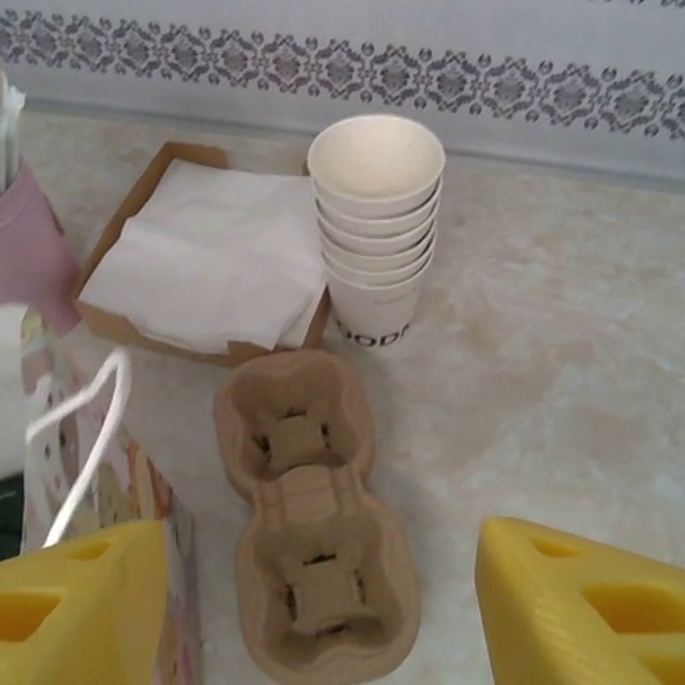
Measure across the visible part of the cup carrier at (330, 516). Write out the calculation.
Real size ≈ 9.1 cm
Edges: (245, 527), (390, 509)
Size in the image = √((390 − 245)² + (527 − 509)²) = 146 px
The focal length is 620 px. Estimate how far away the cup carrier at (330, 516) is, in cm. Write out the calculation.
Depth = focal length × real size ÷ size in the image = 620 × 9.1 ÷ 146 = 38.6 cm
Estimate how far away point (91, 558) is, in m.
0.078
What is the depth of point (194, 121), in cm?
75.8
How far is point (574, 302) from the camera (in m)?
0.561
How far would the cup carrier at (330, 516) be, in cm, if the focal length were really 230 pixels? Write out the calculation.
Depth = focal length × real size ÷ size in the image = 230 × 9.1 ÷ 146 = 14.3 cm
